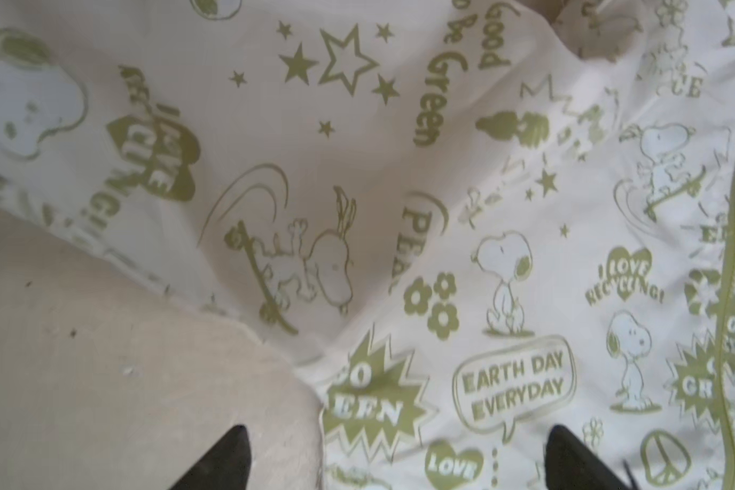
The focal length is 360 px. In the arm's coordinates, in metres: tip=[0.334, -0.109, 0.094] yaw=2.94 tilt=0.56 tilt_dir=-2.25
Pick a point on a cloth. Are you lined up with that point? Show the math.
Cloth: pixel (584, 223)
Where the gripper would land: (356, 368)
Offset right in the picture ≈ 0.131 m
Offset up in the picture ≈ 0.064 m
Picture right, in the arm's axes = (cos(yaw), sin(yaw)) = (cos(2.94), sin(2.94)) = (-0.980, 0.200)
Picture up, in the arm's axes = (-sin(yaw), cos(yaw)) = (-0.200, -0.980)
Move = offset right × picture right + offset up × picture up = 0.131 × (-0.980, 0.200) + 0.064 × (-0.200, -0.980) = (-0.141, -0.037) m
Target = tip + move = (0.334, -0.109) + (-0.141, -0.037) = (0.193, -0.146) m
Length of the move = √((-0.141)² + (-0.037)²) = 0.146 m
Lined up (within 0.02 m)? 0.146 ≥ 0.02, so no
